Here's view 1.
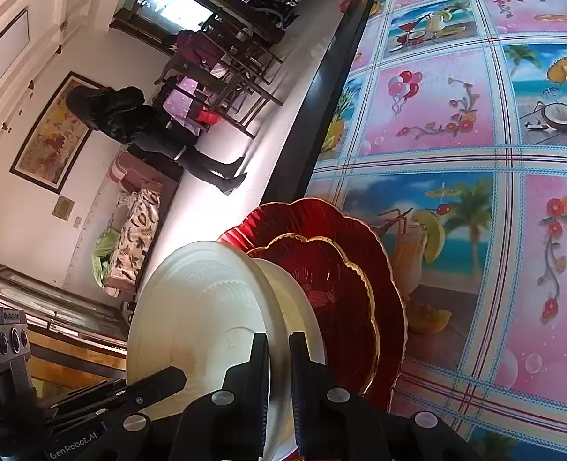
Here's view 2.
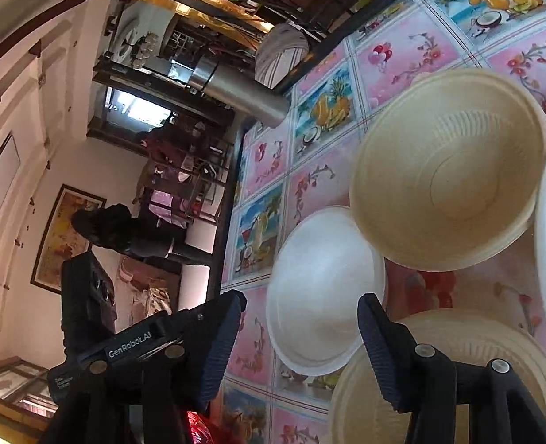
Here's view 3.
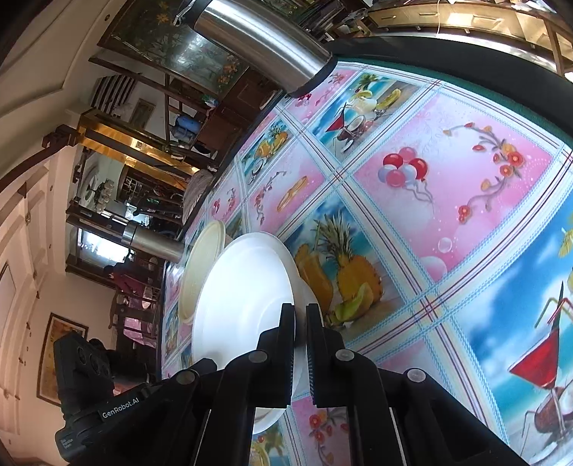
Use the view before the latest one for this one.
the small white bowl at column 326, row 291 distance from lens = 0.249 meters.
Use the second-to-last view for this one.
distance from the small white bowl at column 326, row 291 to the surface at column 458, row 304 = 0.129 meters.
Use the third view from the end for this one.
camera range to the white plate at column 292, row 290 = 0.150 meters.
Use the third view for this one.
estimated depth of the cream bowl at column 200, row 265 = 0.338 meters.
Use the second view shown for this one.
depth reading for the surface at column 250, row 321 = 0.355 meters.
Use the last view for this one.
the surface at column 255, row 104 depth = 2.731 meters.
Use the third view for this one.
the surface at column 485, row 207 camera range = 0.104 meters.
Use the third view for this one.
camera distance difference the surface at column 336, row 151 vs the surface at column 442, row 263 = 0.124 meters.
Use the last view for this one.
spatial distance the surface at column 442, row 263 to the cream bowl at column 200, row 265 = 0.316 meters.
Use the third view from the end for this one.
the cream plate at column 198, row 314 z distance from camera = 0.187 meters.
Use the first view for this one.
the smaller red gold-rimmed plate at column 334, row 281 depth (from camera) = 0.180 meters.
